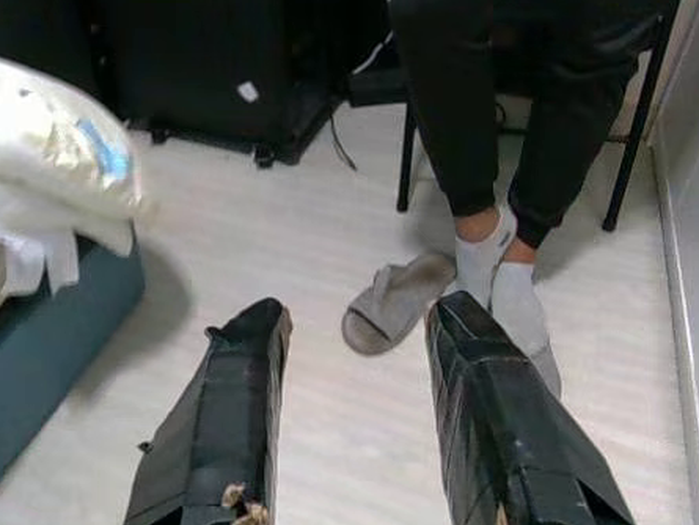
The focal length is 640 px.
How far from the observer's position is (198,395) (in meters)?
0.077

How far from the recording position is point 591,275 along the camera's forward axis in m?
1.166

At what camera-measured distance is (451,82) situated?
2.754 feet

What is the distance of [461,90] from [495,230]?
25.1 cm

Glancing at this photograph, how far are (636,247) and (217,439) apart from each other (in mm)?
1263

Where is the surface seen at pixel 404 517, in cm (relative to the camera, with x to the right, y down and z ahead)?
(7.0, 33.0, 84.5)

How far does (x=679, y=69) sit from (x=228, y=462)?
1.433 m

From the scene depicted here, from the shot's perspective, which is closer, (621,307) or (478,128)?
(478,128)

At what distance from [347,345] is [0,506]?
559mm

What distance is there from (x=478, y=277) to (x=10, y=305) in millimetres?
690

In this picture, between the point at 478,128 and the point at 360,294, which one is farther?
the point at 360,294

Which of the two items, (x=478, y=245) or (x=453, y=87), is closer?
(x=453, y=87)

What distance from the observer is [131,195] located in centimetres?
79.1

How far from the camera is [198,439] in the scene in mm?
68

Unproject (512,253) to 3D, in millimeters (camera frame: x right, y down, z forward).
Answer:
(261, -15, 1051)

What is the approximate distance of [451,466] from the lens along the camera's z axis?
8.5cm

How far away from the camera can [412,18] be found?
786 millimetres

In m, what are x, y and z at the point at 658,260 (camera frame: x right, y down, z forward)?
(0.548, -0.005, 1.185)

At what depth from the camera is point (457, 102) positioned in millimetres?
859

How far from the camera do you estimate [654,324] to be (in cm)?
107.9

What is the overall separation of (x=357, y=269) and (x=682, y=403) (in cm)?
54.6
